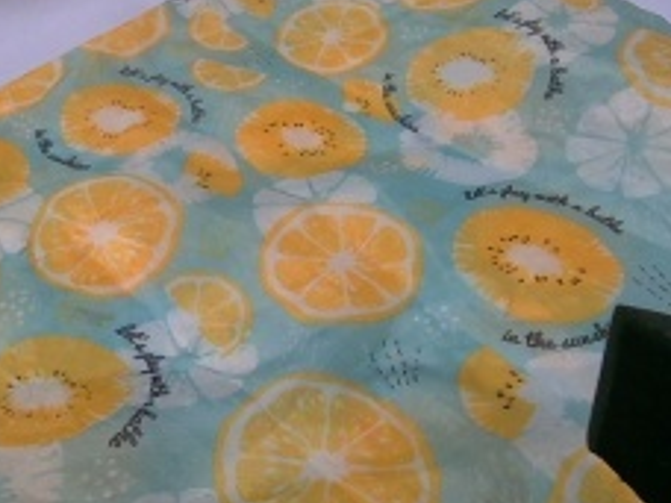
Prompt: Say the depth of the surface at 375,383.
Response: around 176 mm

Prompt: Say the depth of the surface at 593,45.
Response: around 266 mm

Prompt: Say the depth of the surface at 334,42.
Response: around 287 mm

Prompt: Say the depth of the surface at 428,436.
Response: around 165 mm

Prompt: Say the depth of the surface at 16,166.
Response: around 226 mm

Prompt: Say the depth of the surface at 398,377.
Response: around 179 mm

